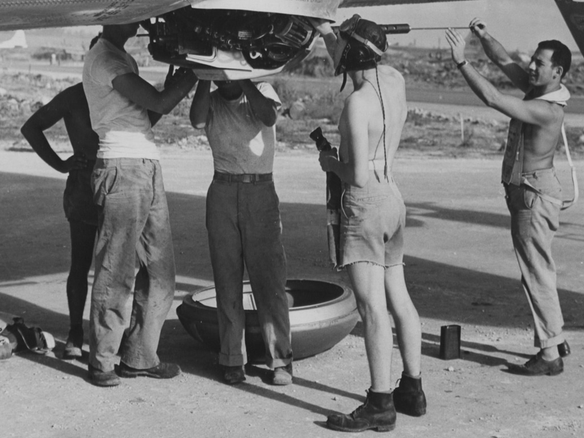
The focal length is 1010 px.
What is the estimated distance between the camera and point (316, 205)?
1262 cm

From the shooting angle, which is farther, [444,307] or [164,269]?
[444,307]

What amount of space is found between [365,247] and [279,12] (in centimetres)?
129

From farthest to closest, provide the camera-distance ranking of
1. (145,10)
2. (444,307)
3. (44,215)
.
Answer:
1. (44,215)
2. (444,307)
3. (145,10)

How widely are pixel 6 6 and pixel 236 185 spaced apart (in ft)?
6.18

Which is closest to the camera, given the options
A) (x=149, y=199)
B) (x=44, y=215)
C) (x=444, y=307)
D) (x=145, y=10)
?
(x=145, y=10)

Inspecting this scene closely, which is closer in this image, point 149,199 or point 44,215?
point 149,199

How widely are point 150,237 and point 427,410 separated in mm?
1919

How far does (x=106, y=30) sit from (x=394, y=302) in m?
2.25

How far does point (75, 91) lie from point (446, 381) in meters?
2.96

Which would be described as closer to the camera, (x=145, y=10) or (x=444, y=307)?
(x=145, y=10)

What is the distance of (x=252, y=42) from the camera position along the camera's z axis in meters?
5.35

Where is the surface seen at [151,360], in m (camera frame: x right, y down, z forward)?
(-0.85, 0.86, 6.10)

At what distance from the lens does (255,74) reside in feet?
17.9

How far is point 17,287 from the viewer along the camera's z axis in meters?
8.48

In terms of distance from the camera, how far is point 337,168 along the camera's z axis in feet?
17.1

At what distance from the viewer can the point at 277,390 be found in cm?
589

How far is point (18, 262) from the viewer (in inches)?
370

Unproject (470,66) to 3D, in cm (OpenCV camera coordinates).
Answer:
(106, -91, 595)

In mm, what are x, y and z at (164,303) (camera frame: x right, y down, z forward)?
(-773, 515, 6118)

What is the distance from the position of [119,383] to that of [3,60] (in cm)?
7668

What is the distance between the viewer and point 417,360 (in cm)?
538

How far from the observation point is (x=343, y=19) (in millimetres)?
5670
